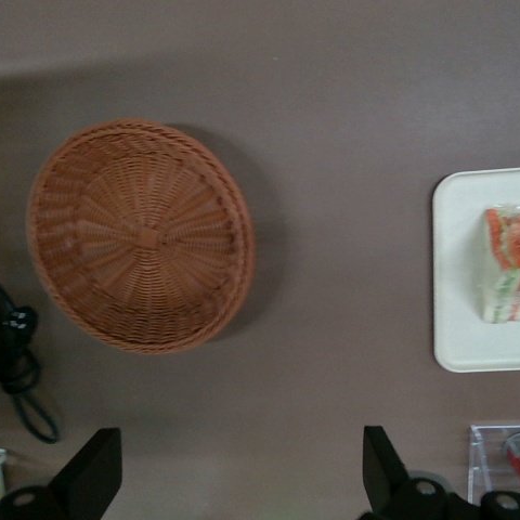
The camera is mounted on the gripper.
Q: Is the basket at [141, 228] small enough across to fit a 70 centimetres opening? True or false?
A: true
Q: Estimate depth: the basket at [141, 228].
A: about 21.6 inches
